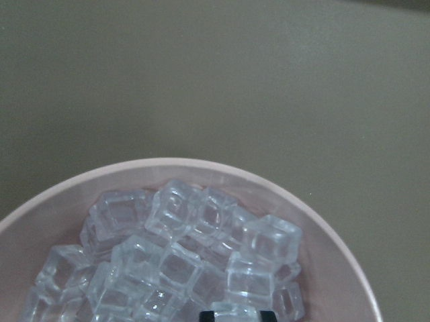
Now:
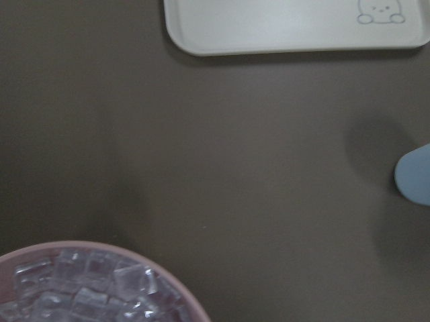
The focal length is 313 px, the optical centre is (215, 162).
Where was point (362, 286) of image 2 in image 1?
out of view
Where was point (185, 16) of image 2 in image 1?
out of view
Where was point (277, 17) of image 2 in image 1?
out of view
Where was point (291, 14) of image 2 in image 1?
out of view
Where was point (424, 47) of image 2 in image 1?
out of view
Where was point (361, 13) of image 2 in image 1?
out of view
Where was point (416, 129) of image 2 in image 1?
out of view
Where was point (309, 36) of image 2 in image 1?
out of view
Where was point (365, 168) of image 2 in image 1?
out of view
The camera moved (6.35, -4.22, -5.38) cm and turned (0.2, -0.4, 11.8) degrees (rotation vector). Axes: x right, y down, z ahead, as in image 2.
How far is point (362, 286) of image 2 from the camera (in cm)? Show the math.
Match in image 1: out of view, so can't triangulate
Depth ≈ 29.8 cm
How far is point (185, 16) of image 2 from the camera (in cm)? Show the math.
Match in image 1: out of view, so can't triangulate
Depth ≈ 31.6 cm
